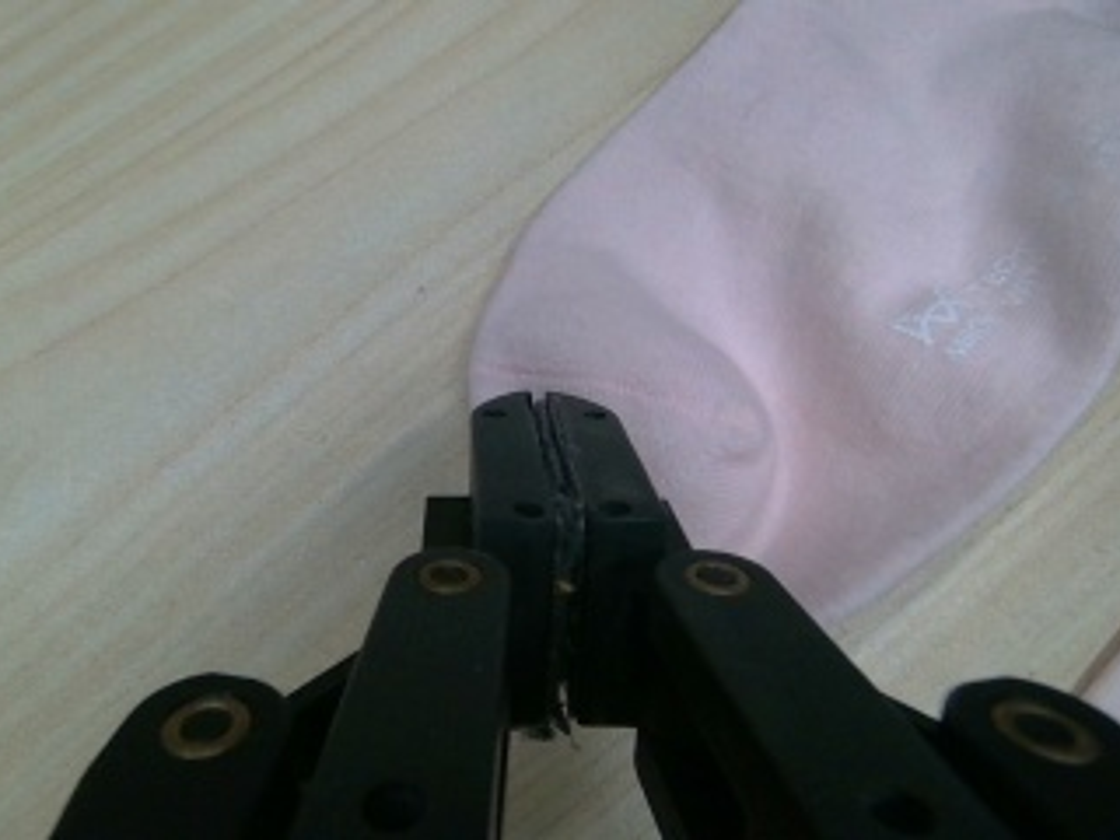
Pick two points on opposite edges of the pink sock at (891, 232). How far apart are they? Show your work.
Actual size ≈ 8.4 cm
Edge pixels: (665, 85), (1108, 374)
Size in the image = √((1108 - 665)² + (374 - 85)²) = 529 px
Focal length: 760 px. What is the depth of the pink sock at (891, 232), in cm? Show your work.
Depth = focal length × actual size / size in the image = 760 × 8.4 / 529 = 12.1 cm
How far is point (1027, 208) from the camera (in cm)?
12.3
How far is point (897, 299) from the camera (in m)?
0.119
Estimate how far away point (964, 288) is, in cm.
12.1
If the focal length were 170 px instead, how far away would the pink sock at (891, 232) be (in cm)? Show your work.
Depth = focal length × actual size / size in the image = 170 × 8.4 / 529 = 2.7 cm
